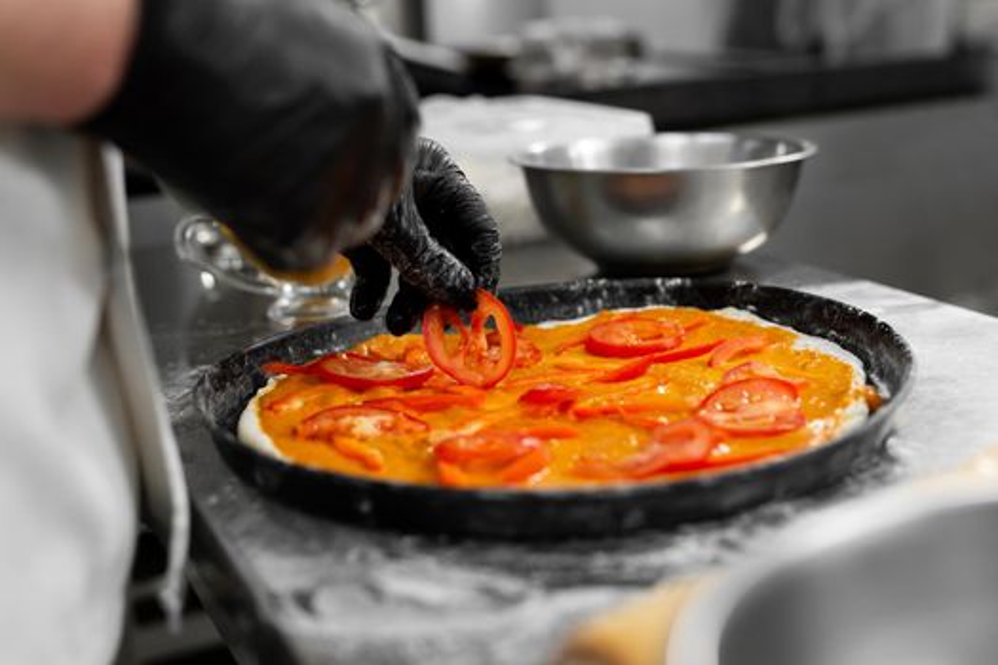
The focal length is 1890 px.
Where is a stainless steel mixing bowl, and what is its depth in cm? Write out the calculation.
Pixel: (666, 198)
Edge pixels: (533, 198), (791, 190)
Span in pixels = √((791 − 533)² + (198 − 190)²) = 258 px
Real span ≈ 16.1 cm
Distance from the camera = focal length × real span / span in pixels = 1890 × 16.1 / 258 = 117.9 cm
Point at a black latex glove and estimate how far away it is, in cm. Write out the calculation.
Pixel: (428, 246)
Edge pixels: (386, 323), (464, 177)
Span in pixels = √((464 − 386)² + (323 − 177)²) = 166 px
Real span ≈ 8.7 cm
Distance from the camera = focal length × real span / span in pixels = 1890 × 8.7 / 166 = 99.1 cm
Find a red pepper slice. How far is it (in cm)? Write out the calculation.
Pixel: (654, 360)
Edge pixels: (597, 380), (721, 342)
Span in pixels = √((721 − 597)² + (380 − 342)²) = 130 px
Real span ≈ 6.5 cm
Distance from the camera = focal length × real span / span in pixels = 1890 × 6.5 / 130 = 94.5 cm
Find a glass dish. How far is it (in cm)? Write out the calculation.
Pixel: (253, 280)
Edge pixels: (173, 236), (345, 312)
Span in pixels = √((345 − 173)² + (312 − 236)²) = 188 px
Real span ≈ 11.7 cm
Distance from the camera = focal length × real span / span in pixels = 1890 × 11.7 / 188 = 117.6 cm
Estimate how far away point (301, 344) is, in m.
1.023
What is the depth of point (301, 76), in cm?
73.3
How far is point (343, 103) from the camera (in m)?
0.742
